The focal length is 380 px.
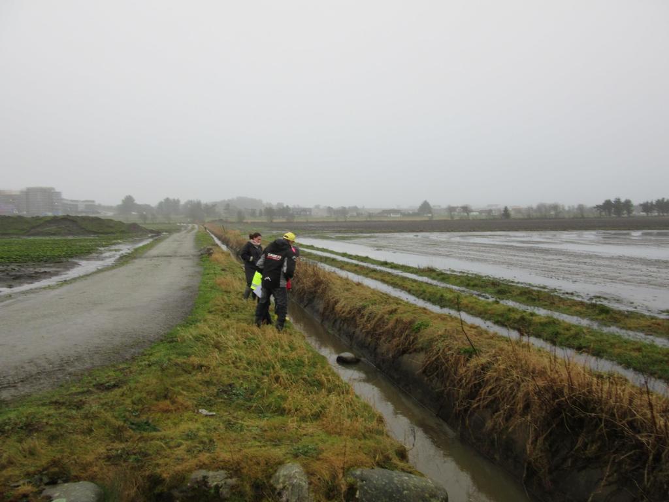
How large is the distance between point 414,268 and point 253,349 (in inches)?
609

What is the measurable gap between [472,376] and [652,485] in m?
2.70

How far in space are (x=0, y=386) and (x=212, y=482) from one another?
463 cm

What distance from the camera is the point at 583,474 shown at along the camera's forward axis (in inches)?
180

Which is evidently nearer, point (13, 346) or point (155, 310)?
point (13, 346)

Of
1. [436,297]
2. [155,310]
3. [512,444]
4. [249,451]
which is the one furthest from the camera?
[436,297]

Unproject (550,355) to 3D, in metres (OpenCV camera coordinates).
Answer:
(3.52, 1.70, 6.17)

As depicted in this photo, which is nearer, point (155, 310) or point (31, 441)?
point (31, 441)

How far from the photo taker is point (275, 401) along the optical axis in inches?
237

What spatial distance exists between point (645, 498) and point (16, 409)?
7789mm

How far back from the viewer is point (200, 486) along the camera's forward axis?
155 inches

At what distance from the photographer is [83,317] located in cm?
1104

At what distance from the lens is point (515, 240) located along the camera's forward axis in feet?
147

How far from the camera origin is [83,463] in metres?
4.12

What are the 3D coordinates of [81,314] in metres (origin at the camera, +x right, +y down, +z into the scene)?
(-7.61, 1.92, 11.38)

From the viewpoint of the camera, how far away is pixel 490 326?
437 inches

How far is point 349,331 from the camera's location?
11375mm

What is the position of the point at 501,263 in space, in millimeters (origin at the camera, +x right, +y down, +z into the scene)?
(11050, 843, 25016)

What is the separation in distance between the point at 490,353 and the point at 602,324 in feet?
21.5

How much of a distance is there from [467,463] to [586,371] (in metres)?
2.20

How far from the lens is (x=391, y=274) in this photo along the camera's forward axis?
20516mm

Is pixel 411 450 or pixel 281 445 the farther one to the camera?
pixel 411 450

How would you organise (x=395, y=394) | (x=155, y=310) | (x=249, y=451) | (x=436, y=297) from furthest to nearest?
(x=436, y=297) > (x=155, y=310) > (x=395, y=394) > (x=249, y=451)
